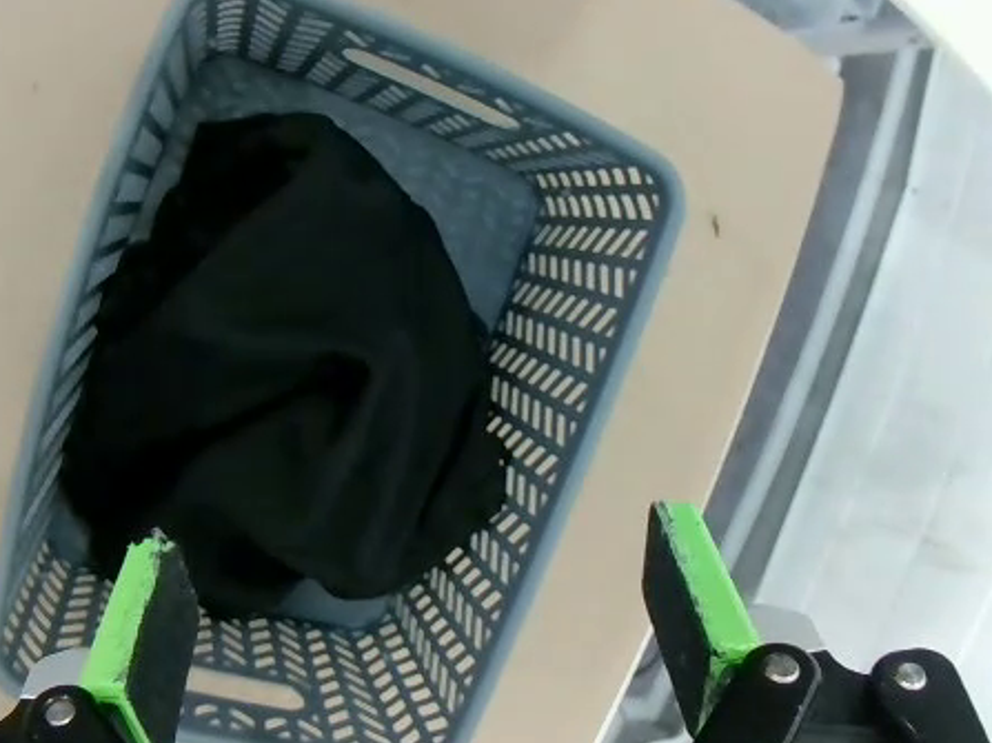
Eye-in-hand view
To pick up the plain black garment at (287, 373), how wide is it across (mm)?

180 millimeters

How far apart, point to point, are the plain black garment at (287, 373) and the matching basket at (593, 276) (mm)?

150 millimeters

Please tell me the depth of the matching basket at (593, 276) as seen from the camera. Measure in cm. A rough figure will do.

37 centimeters

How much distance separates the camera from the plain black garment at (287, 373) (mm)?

309 millimeters

